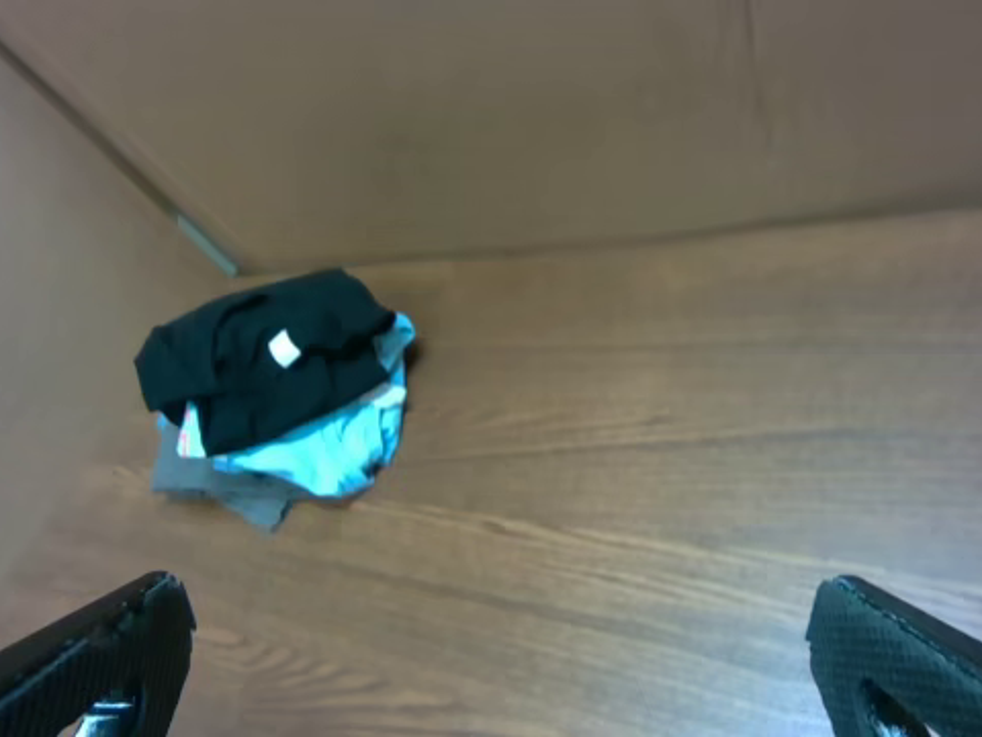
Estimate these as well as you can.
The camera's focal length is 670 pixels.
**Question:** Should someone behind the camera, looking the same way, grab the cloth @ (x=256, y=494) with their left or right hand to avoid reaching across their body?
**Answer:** left

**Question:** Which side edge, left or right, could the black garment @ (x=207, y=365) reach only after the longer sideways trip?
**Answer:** right

